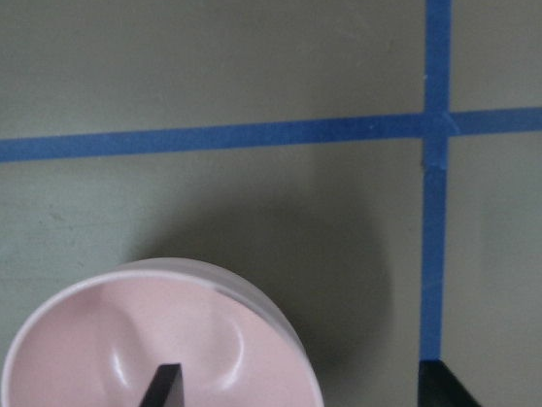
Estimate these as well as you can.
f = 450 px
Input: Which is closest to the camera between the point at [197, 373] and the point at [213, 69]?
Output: point at [213, 69]
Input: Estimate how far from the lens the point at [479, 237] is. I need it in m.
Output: 0.197
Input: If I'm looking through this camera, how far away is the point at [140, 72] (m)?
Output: 0.188
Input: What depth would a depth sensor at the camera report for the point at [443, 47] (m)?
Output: 0.180
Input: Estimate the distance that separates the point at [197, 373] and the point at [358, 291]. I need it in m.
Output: 0.087
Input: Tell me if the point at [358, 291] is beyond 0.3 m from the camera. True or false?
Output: False.
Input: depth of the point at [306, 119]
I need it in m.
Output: 0.189
